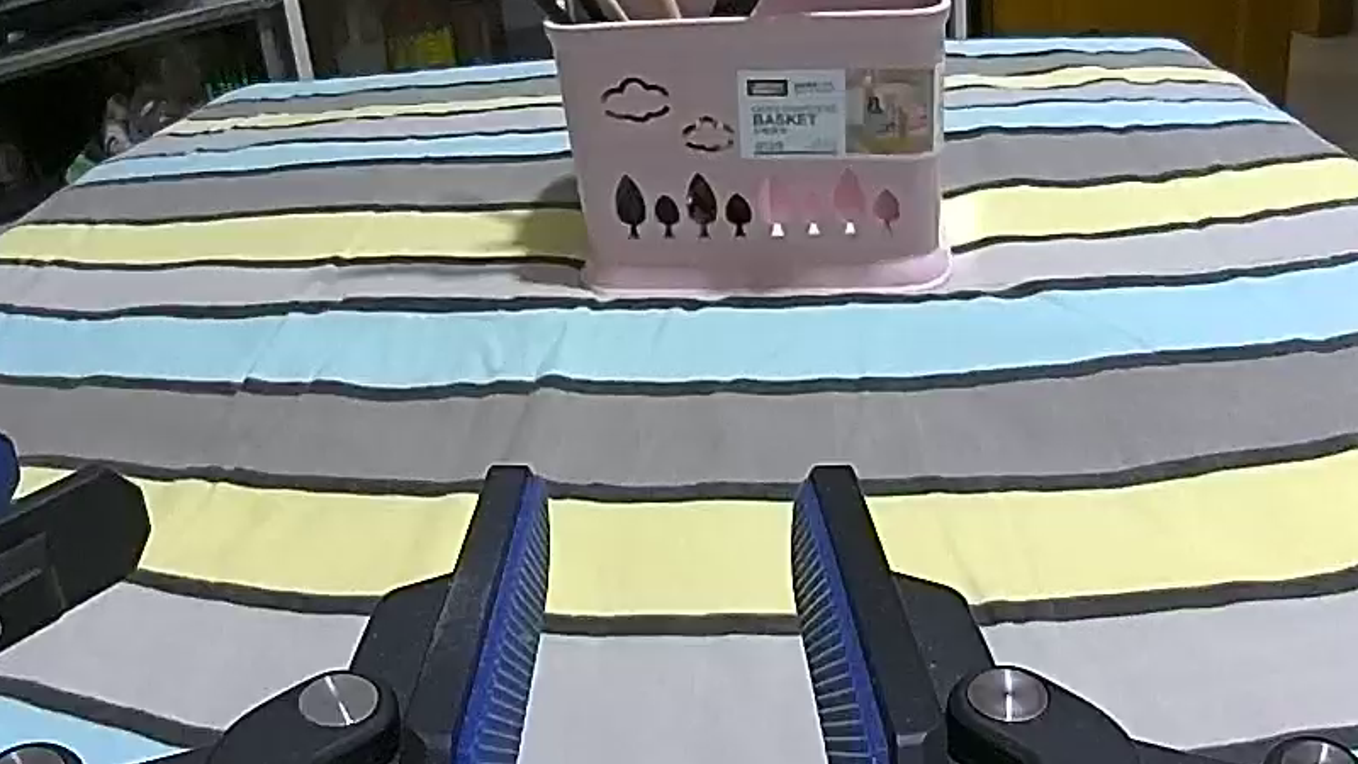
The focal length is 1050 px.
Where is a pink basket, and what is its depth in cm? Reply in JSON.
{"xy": [768, 151], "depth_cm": 37.8}
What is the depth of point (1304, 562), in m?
0.23
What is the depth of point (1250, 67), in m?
1.97
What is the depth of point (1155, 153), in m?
0.46
